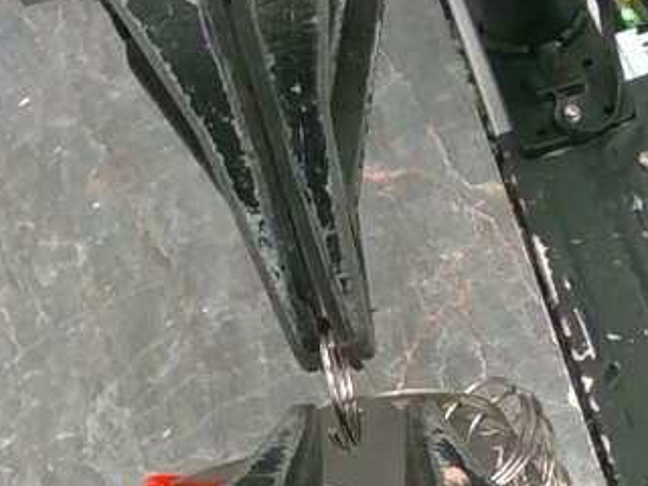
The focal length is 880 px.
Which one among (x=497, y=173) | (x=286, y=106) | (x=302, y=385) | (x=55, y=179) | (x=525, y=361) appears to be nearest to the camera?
(x=286, y=106)

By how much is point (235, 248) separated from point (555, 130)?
0.207m

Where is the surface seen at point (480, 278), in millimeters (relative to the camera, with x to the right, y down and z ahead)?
(88, 20, 485)

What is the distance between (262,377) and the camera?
496 mm

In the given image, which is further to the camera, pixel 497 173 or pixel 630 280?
pixel 497 173

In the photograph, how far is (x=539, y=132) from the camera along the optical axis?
0.519 m

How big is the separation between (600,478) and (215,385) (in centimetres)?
22.0

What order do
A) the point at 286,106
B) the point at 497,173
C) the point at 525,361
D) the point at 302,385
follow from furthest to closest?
1. the point at 497,173
2. the point at 302,385
3. the point at 525,361
4. the point at 286,106

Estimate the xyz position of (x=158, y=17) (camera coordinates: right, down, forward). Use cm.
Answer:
(-2.2, -3.0, 12.3)

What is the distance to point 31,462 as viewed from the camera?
0.516m

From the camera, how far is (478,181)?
52.2 centimetres

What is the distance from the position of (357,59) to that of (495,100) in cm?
40.1

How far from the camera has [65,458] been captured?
509mm

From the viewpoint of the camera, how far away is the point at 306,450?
123 millimetres

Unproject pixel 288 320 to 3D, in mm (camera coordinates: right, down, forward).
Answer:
(-5, 12, 137)

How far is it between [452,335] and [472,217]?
0.251 ft

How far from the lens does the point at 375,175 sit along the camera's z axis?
1.803 ft

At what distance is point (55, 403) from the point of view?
21.03 inches

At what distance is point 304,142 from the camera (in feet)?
0.421

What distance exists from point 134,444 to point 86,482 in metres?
0.035

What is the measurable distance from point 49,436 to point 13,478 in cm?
3.1

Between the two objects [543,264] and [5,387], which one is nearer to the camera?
[543,264]
